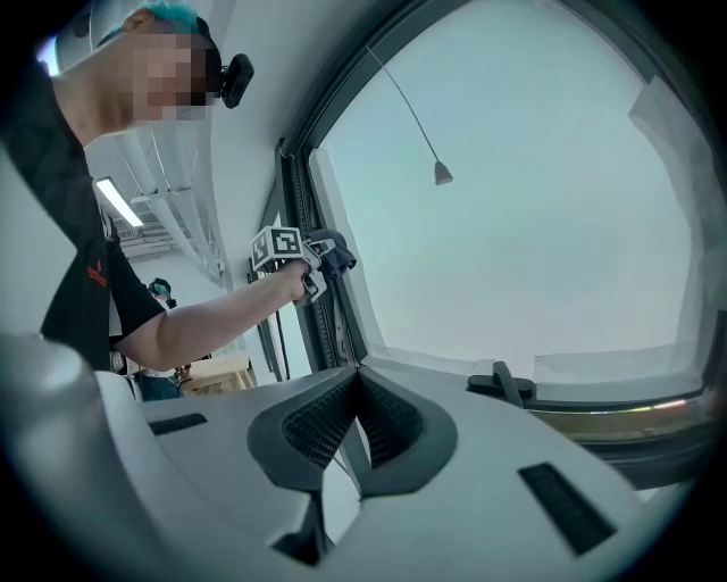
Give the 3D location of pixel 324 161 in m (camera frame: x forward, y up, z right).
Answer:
(0.483, 0.415, -0.129)

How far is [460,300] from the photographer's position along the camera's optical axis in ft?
0.985

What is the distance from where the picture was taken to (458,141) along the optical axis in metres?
0.226

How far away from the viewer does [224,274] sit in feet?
9.555

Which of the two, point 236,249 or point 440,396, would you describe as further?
point 236,249

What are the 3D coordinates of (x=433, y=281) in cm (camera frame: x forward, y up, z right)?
(33.6, 1.4, 14.2)

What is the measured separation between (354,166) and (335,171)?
0.298 ft

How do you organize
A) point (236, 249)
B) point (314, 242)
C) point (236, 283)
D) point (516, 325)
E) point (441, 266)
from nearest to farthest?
point (516, 325) → point (441, 266) → point (314, 242) → point (236, 249) → point (236, 283)

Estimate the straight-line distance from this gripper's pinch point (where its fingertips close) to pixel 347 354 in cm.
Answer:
44.6

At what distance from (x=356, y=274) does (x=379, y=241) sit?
0.132 metres

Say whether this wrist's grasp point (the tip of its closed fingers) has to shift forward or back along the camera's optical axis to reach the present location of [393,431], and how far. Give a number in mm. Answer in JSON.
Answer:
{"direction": "back", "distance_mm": 37}

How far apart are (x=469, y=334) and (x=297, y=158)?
2.321ft

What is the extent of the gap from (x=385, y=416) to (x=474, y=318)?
286 mm

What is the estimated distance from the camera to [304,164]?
0.493 m

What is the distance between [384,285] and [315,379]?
36.4cm

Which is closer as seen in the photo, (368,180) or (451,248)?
(451,248)

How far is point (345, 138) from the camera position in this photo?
405mm

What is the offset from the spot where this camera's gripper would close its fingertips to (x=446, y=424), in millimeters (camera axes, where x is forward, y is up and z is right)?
(-57, 3, 38)

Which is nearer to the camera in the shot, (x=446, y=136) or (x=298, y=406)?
(x=298, y=406)

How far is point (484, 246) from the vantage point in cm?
25.0

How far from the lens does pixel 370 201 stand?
1.340 feet

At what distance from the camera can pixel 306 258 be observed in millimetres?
322

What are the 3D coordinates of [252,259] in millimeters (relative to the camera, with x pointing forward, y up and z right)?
(297, 55, -215)

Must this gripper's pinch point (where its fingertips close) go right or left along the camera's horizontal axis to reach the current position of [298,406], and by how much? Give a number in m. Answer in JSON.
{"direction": "left", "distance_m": 0.021}

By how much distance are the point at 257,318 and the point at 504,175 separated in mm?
473

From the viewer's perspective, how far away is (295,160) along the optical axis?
0.480 meters

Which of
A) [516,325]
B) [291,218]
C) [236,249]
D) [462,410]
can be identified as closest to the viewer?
[462,410]
